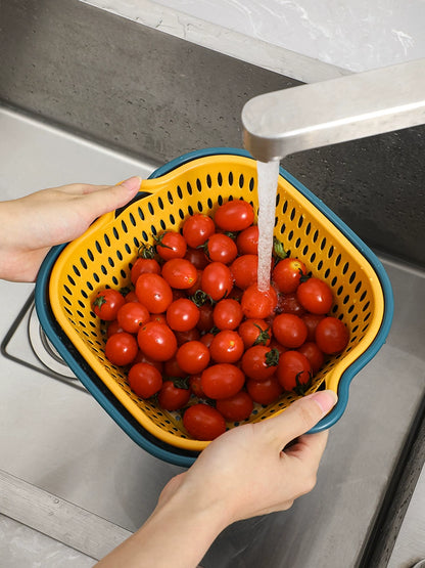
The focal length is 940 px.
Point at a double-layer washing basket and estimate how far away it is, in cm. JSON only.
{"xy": [168, 213], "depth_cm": 70.1}
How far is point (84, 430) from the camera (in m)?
0.73
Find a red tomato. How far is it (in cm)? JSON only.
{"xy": [294, 372], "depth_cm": 64.5}
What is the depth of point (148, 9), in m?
0.69
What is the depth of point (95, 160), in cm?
85.8
